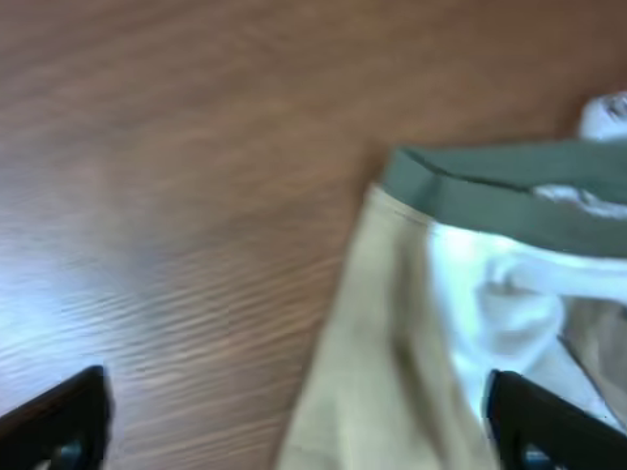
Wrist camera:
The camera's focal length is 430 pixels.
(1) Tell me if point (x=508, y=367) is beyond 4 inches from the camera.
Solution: yes
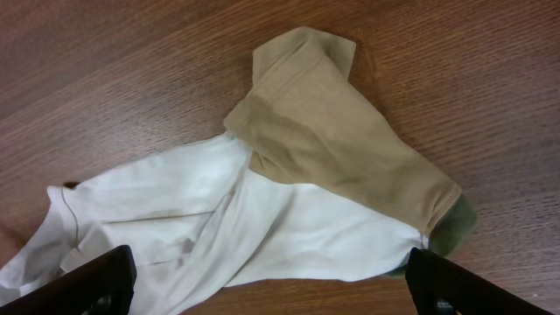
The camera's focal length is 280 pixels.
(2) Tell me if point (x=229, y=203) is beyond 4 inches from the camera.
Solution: yes
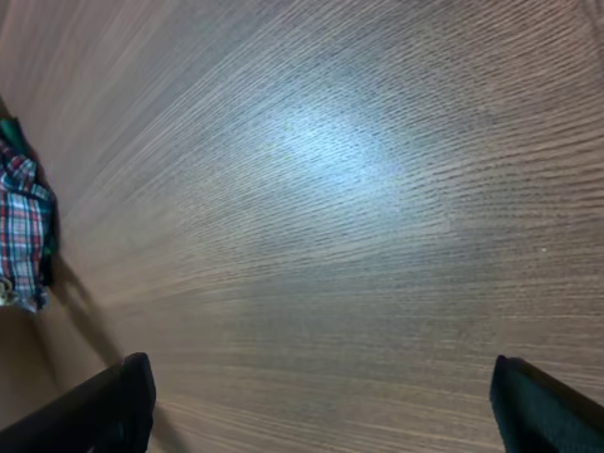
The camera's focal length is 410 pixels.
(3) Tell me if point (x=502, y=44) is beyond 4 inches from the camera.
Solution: yes
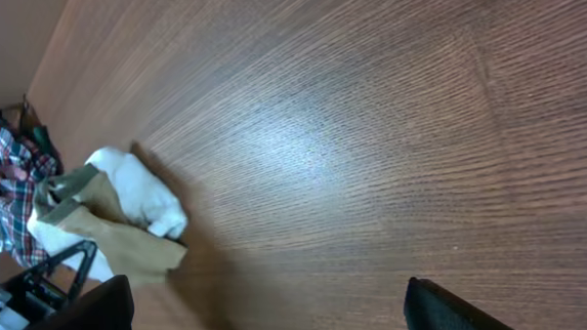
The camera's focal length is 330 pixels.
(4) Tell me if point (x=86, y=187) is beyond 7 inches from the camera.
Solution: yes
